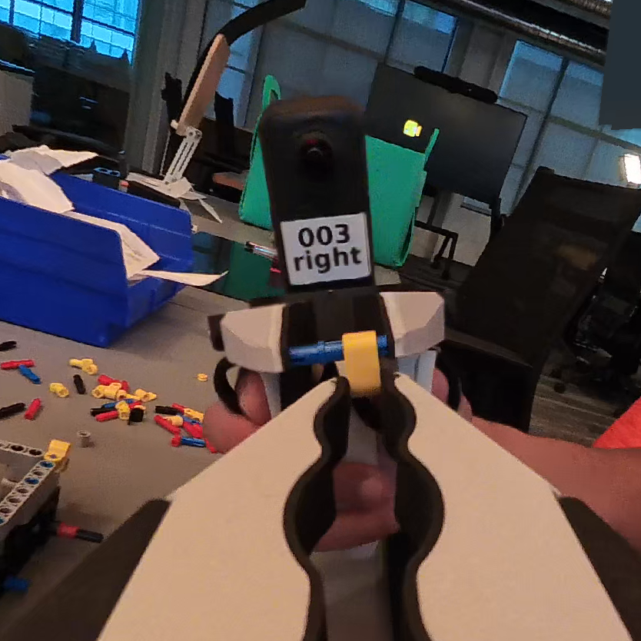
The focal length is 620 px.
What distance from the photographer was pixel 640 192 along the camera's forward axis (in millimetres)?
1195

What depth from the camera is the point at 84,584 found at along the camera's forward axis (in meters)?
0.078

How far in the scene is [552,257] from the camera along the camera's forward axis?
1.325 m

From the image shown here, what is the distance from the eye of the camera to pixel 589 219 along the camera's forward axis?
1.284 m

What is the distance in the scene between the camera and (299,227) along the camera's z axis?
296 millimetres

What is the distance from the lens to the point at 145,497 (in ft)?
1.150

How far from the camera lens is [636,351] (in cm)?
370.4

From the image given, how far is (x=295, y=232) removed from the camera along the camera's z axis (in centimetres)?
29.7

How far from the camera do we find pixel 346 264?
0.303 metres
